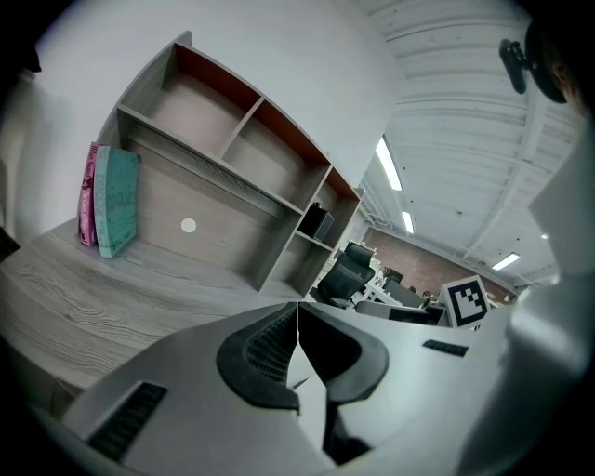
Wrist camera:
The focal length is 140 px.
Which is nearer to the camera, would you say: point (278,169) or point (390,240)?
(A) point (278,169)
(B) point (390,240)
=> (A)
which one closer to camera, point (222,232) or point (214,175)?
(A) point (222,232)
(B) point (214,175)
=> (B)
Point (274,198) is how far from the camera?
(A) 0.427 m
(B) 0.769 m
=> (A)
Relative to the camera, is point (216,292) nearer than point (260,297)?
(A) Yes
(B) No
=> (A)
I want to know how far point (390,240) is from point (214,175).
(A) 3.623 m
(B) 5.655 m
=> (B)
